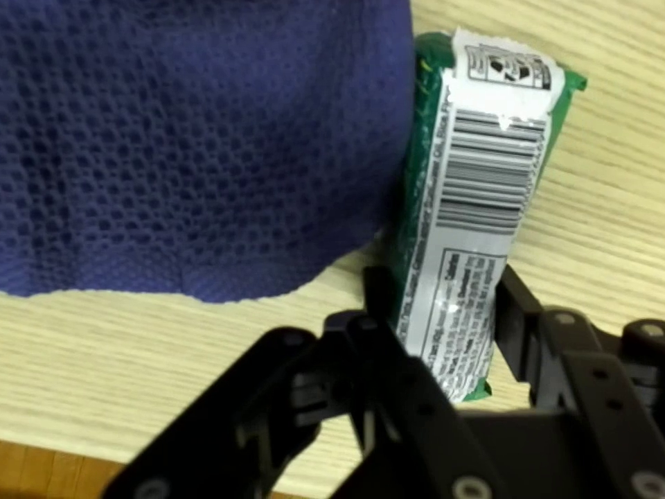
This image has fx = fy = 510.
what depth is the blue waffle-weave cloth located at (139, 139) at
=> I'd estimate 0.149 metres.
Answer this for the image: pixel (21, 274) closer to the camera than pixel (368, 137)?
=> No.
How far into the scene is the green-wrapped bar located at (490, 172), counting from the camera?
=> 0.134 metres.
Give me the depth of pixel (80, 82).
=> About 0.140 metres from the camera.
Is pixel (527, 79) less than 0.29 metres from the camera?
=> Yes.
How far away from the viewer does pixel (636, 57) sit?
=> Maybe 0.150 metres.
